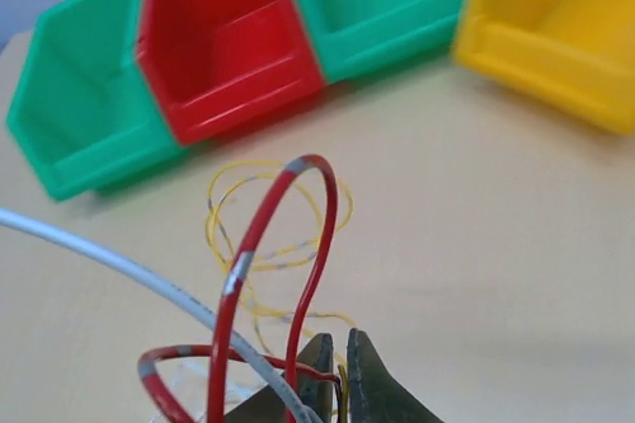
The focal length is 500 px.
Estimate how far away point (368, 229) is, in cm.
30.6
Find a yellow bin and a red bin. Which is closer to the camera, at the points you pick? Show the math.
Yellow bin: pixel (528, 15), depth ≈ 31.3 cm
Red bin: pixel (226, 60), depth ≈ 43.9 cm
Depths: 31.3 < 43.9
Closer to the camera: yellow bin
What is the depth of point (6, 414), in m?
0.344
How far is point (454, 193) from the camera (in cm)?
29.5
